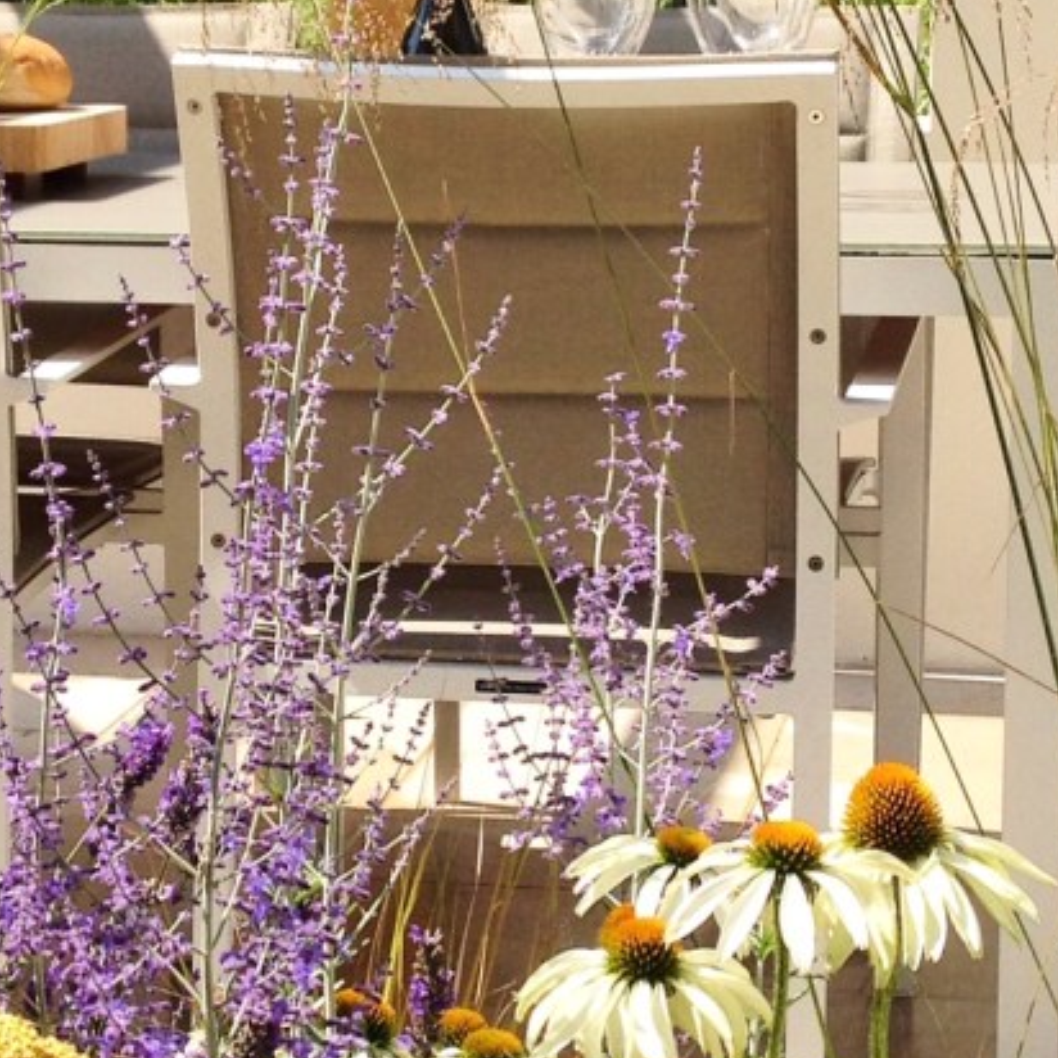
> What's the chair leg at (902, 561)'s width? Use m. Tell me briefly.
I'd say 0.04 meters.
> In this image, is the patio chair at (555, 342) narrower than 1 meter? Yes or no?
yes
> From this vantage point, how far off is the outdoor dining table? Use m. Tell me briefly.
3.95 meters or so.
